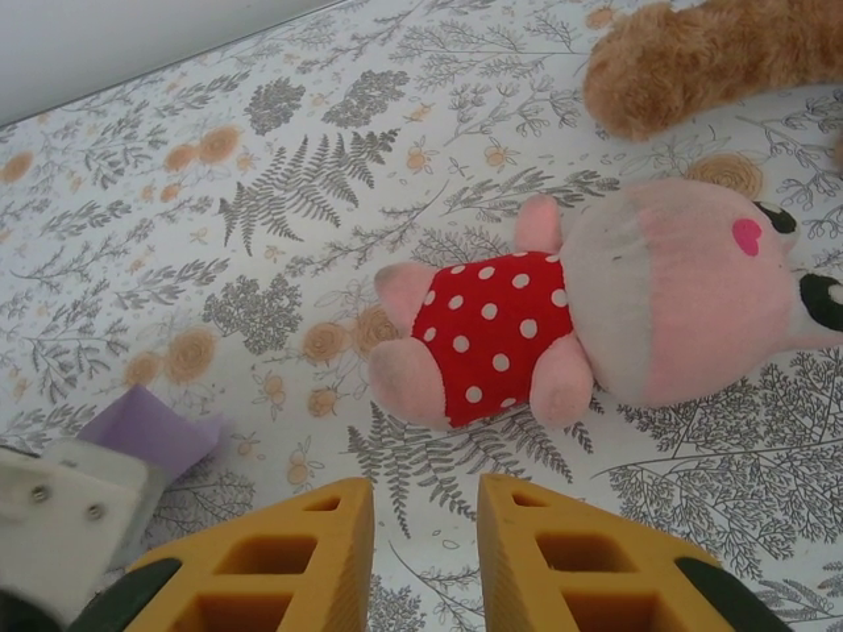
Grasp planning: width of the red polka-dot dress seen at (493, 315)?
About 2.5in across.
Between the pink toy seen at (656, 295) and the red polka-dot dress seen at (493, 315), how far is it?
About 2.7in apart.
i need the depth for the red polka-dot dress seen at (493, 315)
I'd estimate 9.3in.
